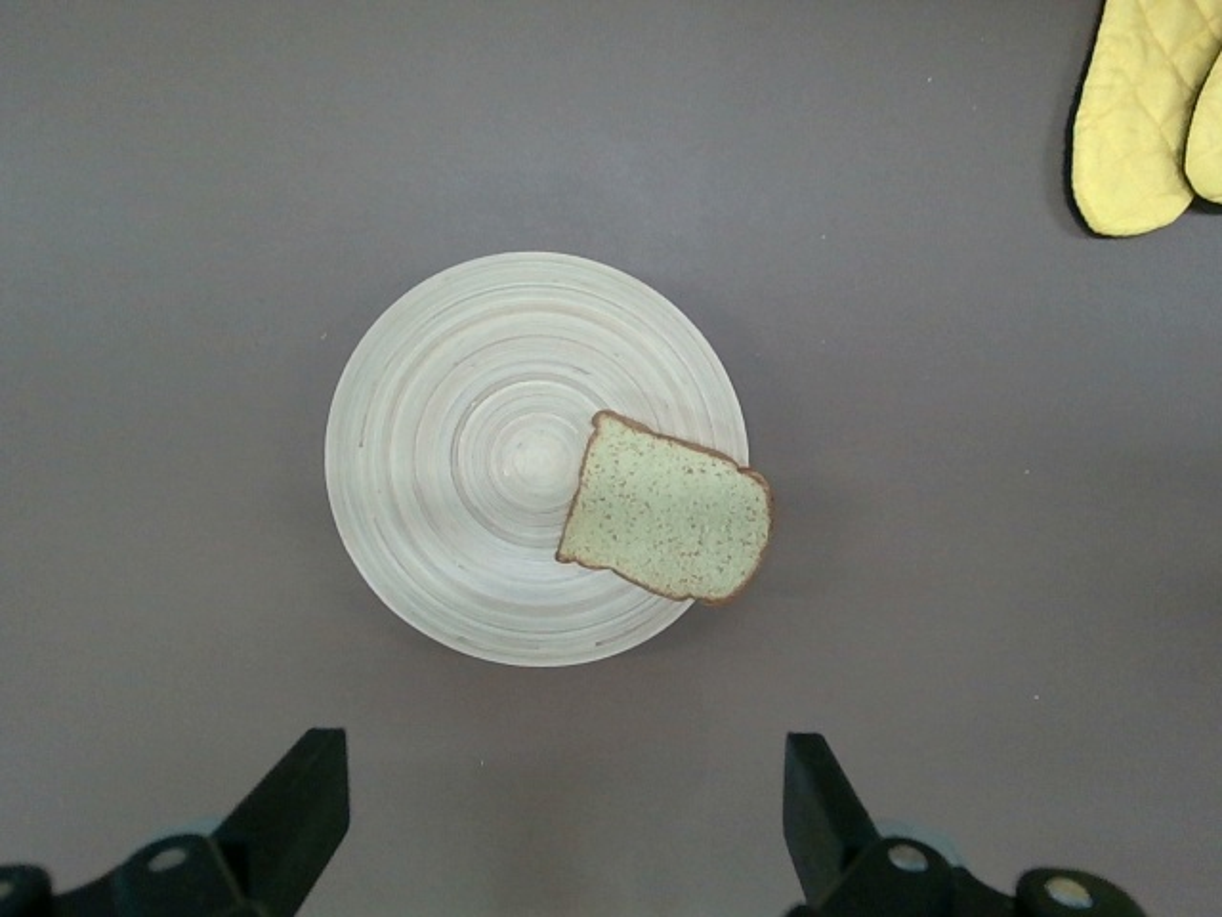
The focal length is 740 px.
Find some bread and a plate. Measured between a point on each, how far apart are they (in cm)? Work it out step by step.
Bread: pixel (669, 514), depth ≈ 52.3 cm
Plate: pixel (468, 392), depth ≈ 54.0 cm
Gap across the image ≈ 16.9 cm
Depth gap = 54.0 − 52.3 = 1.7 cm
Straight-line distance = √(gap across the image² + depth gap²) = √(16.9² + 1.7²) = 17.0 cm
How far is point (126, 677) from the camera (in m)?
0.575
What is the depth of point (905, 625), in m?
0.586
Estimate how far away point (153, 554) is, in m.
0.559
